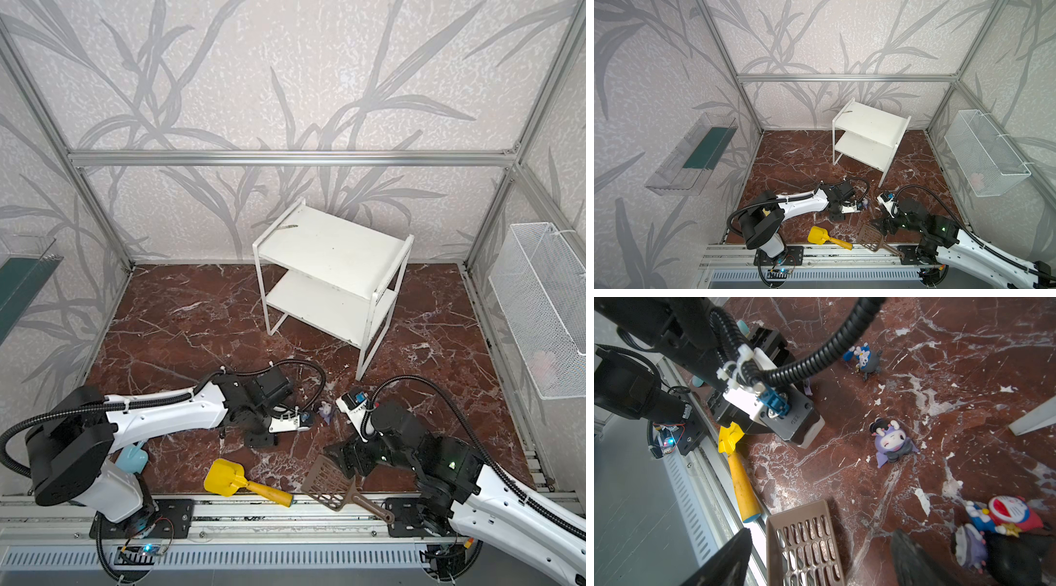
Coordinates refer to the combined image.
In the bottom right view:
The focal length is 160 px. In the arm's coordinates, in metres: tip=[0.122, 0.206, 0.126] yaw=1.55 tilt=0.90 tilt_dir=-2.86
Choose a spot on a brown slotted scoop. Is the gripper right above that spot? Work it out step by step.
Brown slotted scoop: pixel (806, 546)
Spot straight below the gripper: (851, 523)
Error right in the image ≈ -0.059 m
Error up in the image ≈ -0.027 m
Image right, in the arm's axes = (cos(yaw), sin(yaw)) = (cos(1.55), sin(1.55)) = (0.021, 1.000)
Image up, in the arm's axes = (-sin(yaw), cos(yaw)) = (-1.000, 0.021)
Move = error right · image right + error up · image up = -0.059 · (0.021, 1.000) + (-0.027) · (-1.000, 0.021) = (0.026, -0.060) m
Target = tip + move = (0.122, 0.206) + (0.026, -0.060) = (0.148, 0.146) m
Length of the move = √(0.026² + (-0.060)²) = 0.065 m
Lined up (within 0.02 m)? 0.065 ≥ 0.02, so no
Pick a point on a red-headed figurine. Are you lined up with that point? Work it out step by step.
Red-headed figurine: pixel (1006, 512)
Spot straight below the gripper: (851, 523)
Error right in the image ≈ 0.139 m
Error up in the image ≈ 0.011 m
Image right, in the arm's axes = (cos(yaw), sin(yaw)) = (cos(1.55), sin(1.55)) = (0.021, 1.000)
Image up, in the arm's axes = (-sin(yaw), cos(yaw)) = (-1.000, 0.021)
Move = error right · image right + error up · image up = 0.139 · (0.021, 1.000) + 0.011 · (-1.000, 0.021) = (-0.008, 0.139) m
Target = tip + move = (0.122, 0.206) + (-0.008, 0.139) = (0.114, 0.345) m
Length of the move = √((-0.008)² + 0.139²) = 0.139 m
Lined up (within 0.02 m)? 0.139 ≥ 0.02, so no
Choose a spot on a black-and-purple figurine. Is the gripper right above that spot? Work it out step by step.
Black-and-purple figurine: pixel (893, 442)
Spot straight below the gripper: (851, 523)
Error right in the image ≈ 0.058 m
Error up in the image ≈ 0.078 m
Image right, in the arm's axes = (cos(yaw), sin(yaw)) = (cos(1.55), sin(1.55)) = (0.021, 1.000)
Image up, in the arm's axes = (-sin(yaw), cos(yaw)) = (-1.000, 0.021)
Move = error right · image right + error up · image up = 0.058 · (0.021, 1.000) + 0.078 · (-1.000, 0.021) = (-0.077, 0.060) m
Target = tip + move = (0.122, 0.206) + (-0.077, 0.060) = (0.045, 0.266) m
Length of the move = √((-0.077)² + 0.060²) = 0.098 m
Lined up (within 0.02 m)? 0.098 ≥ 0.02, so no
